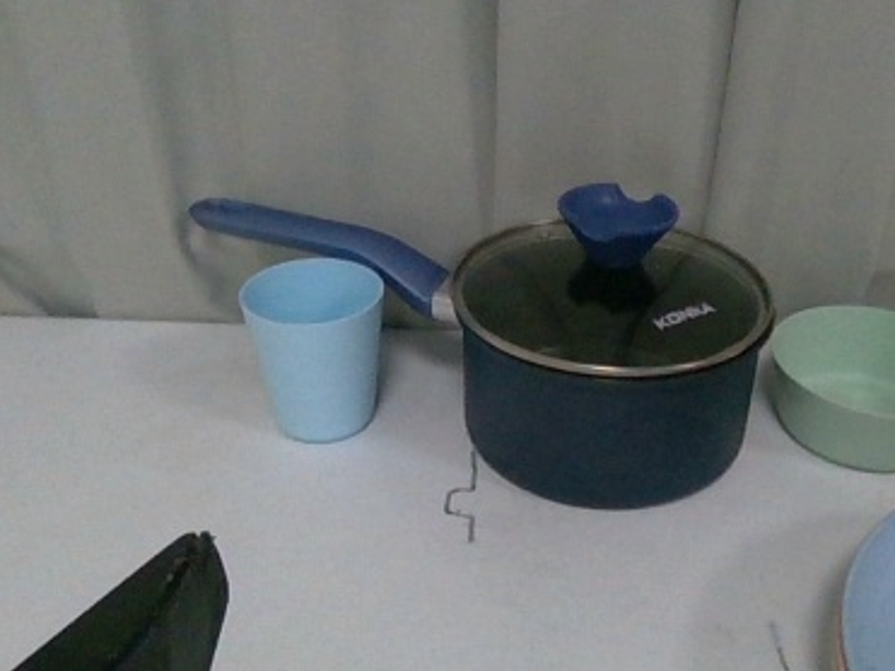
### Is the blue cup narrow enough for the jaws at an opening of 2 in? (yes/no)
no

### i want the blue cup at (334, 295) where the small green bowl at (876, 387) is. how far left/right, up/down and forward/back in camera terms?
13.0 in to the right, 2.2 in down, 1.4 in forward

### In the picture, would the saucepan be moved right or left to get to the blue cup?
left

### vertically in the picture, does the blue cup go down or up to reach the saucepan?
down

